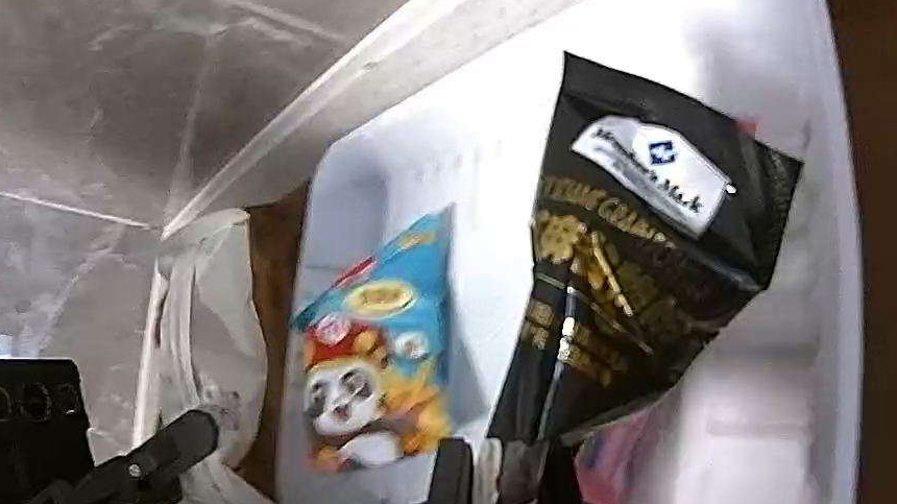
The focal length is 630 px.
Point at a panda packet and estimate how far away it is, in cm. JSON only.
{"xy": [371, 342], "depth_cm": 24.1}
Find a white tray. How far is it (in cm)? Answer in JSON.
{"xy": [743, 497], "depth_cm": 14.8}
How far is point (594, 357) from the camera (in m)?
0.094
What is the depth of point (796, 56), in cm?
13.8
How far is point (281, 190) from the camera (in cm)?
43.5
